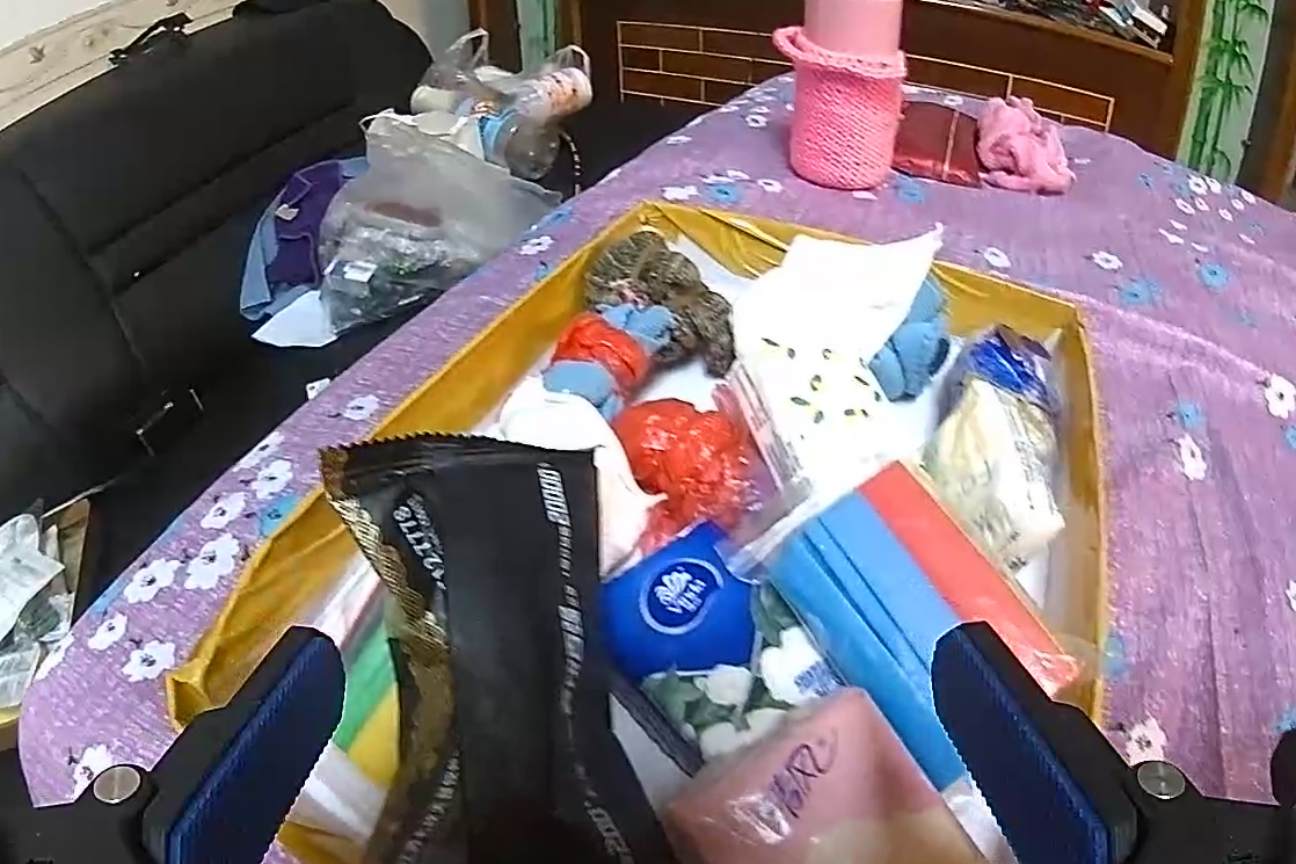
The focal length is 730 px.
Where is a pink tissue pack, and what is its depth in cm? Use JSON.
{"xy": [851, 861], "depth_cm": 13.5}
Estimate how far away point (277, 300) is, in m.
0.989
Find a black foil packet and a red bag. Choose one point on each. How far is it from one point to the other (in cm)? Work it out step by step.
Black foil packet: pixel (503, 675), depth ≈ 14.2 cm
Red bag: pixel (683, 443), depth ≈ 24.6 cm
Gap across the image ≈ 6.3 cm
Depth gap = 24.6 - 14.2 = 10.4 cm
Distance = √(gap across the image² + depth gap²) = √(6.3² + 10.4²) = 12.2 cm
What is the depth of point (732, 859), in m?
0.138
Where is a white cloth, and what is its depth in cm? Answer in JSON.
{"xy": [851, 292], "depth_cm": 29.0}
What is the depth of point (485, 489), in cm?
17.2
